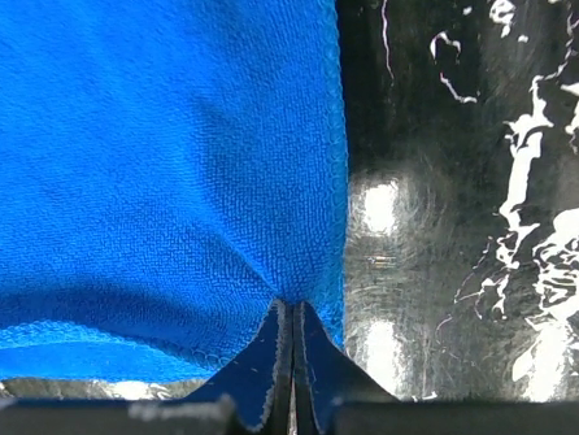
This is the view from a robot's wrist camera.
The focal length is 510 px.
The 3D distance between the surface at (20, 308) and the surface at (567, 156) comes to 8 inches.
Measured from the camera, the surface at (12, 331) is 7 inches away.
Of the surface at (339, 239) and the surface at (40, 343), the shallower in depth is the surface at (339, 239).
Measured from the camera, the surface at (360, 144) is 7 inches away.
